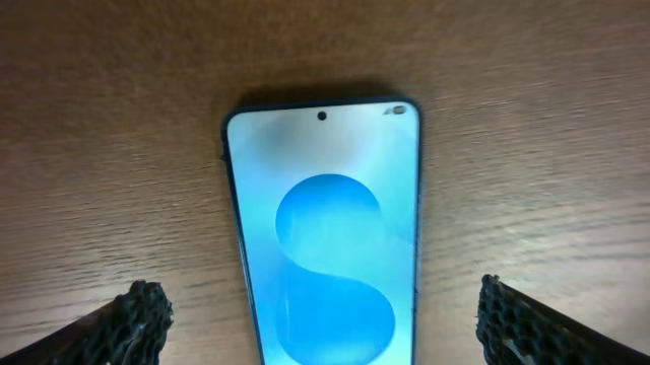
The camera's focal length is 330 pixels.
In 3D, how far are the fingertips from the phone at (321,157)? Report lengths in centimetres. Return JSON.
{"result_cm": 5.2}

